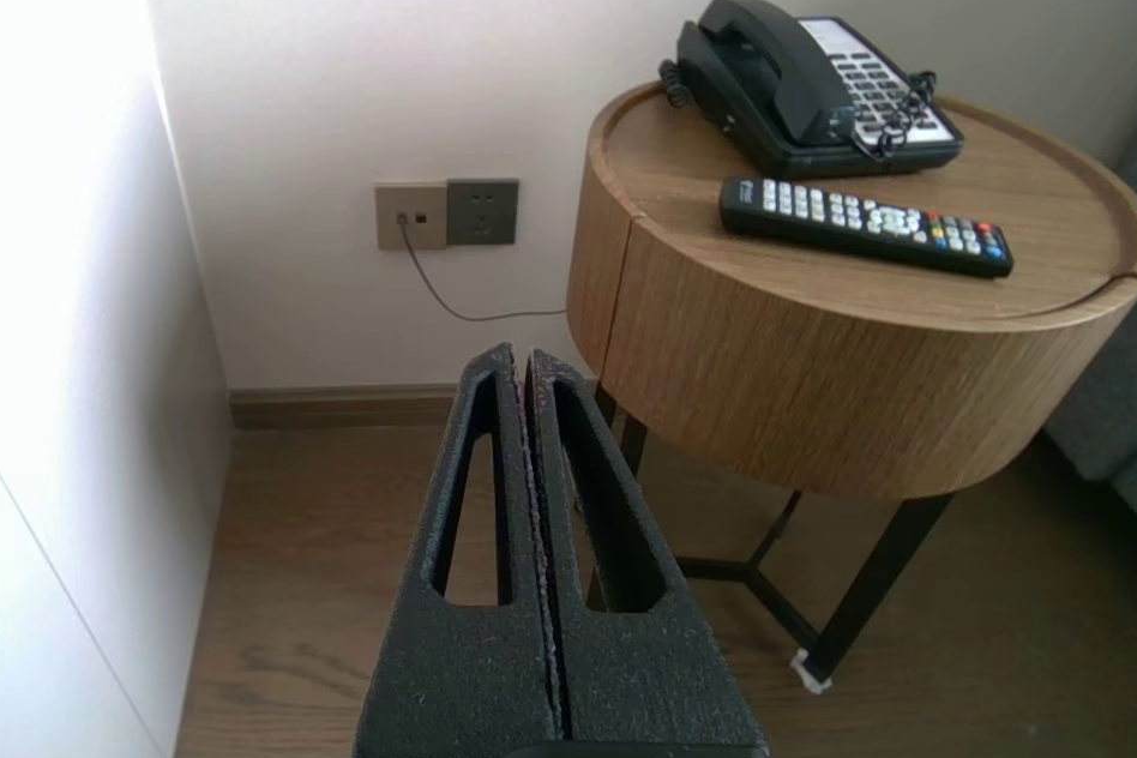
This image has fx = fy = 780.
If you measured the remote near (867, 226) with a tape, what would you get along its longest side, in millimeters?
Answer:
178mm
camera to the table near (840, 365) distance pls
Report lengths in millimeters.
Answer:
469mm
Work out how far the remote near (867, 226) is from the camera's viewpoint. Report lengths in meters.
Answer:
0.493m
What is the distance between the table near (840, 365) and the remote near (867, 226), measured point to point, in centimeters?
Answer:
9.7cm
